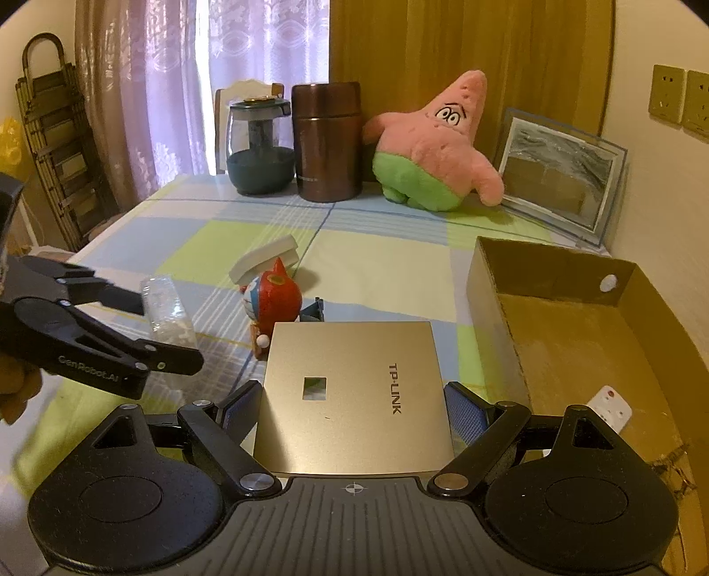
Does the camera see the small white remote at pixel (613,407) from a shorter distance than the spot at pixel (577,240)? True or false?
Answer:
True.
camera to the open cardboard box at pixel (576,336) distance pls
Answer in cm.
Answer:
27.7 centimeters.
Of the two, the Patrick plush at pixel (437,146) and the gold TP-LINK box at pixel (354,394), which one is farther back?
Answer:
The Patrick plush.
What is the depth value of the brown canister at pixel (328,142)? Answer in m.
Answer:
0.453 meters.
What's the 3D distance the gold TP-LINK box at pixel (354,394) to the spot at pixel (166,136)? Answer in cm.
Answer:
179.3 centimeters.
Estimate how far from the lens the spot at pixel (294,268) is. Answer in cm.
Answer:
36.2 centimeters.
